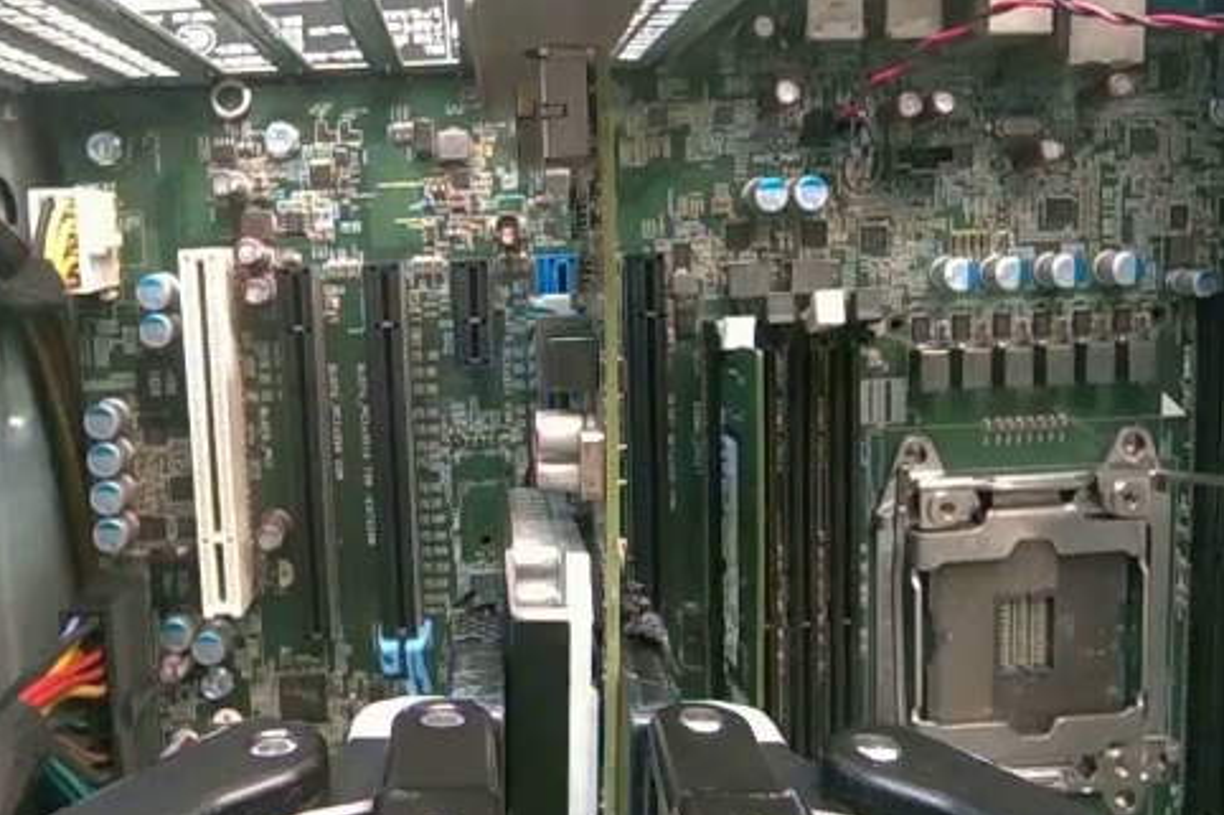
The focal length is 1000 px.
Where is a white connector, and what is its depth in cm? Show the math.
Location: (204, 267)
Edges: (205, 251), (228, 616)
Size in the image = √((228 - 205)² + (616 - 251)²) = 366 px
True size ≈ 8.4 cm
Distance = focal length × true size / size in the image = 1000 × 8.4 / 366 = 23.0 cm
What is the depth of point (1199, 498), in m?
0.249
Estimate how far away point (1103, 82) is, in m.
0.230
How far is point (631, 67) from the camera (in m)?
0.236
